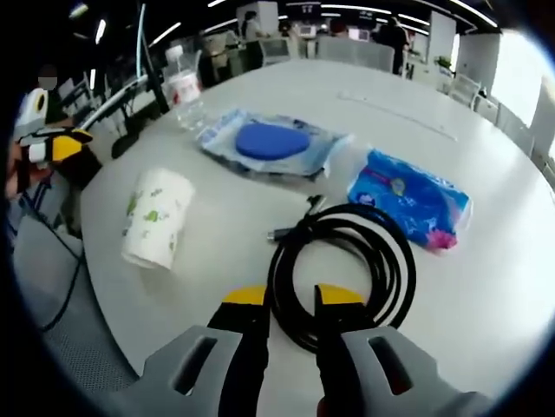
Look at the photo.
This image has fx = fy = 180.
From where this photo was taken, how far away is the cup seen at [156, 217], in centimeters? Roughly 12.3 cm.
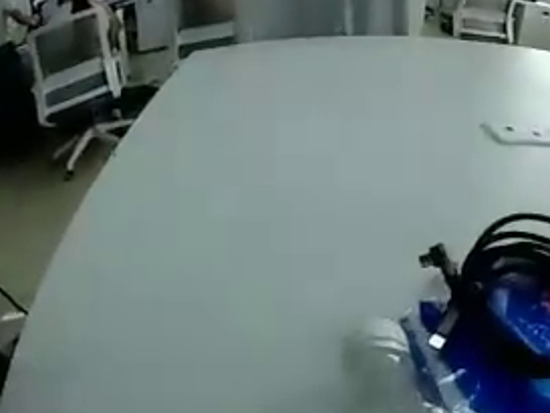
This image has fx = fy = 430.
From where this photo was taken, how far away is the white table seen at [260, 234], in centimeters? Roughly 32.1 cm.
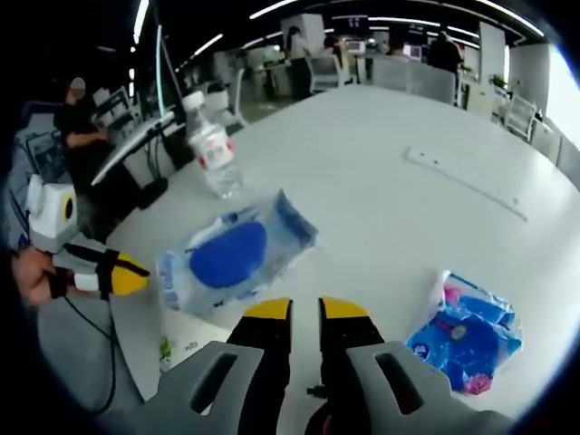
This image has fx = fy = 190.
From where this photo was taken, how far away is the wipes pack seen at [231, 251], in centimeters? Roughly 21.5 cm.
